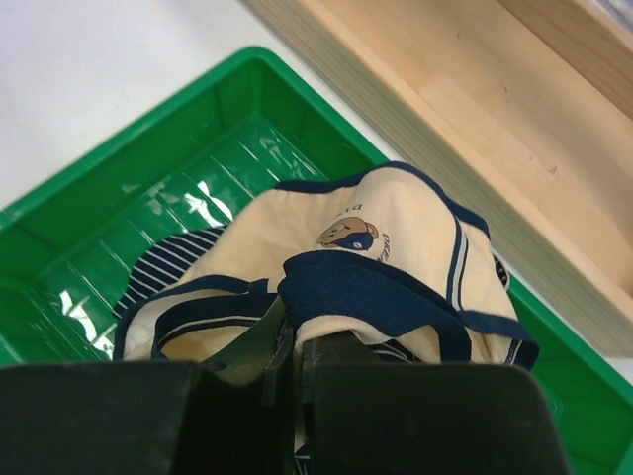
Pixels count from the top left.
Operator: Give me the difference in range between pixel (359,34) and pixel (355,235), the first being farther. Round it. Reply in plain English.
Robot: Pixel (359,34) is 23 centimeters farther back.
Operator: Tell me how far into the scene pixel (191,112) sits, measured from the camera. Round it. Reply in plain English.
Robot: Pixel (191,112) sits about 27 centimeters away.
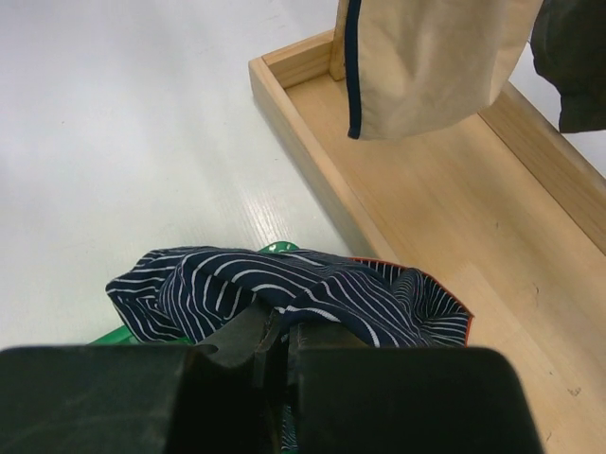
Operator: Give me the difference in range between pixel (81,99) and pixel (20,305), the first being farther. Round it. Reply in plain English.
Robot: Pixel (81,99) is 9 centimeters farther back.
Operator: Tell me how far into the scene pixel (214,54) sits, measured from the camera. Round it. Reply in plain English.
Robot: Pixel (214,54) sits about 47 centimeters away.
